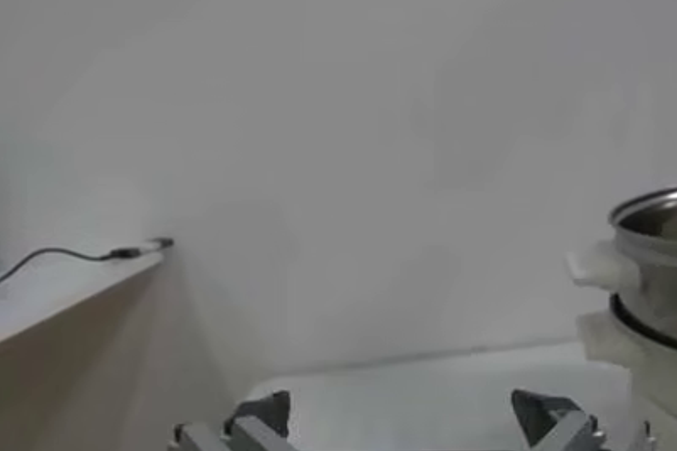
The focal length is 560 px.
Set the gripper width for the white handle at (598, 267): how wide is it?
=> about 4.7 centimetres
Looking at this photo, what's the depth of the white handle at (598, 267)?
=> about 40.0 centimetres
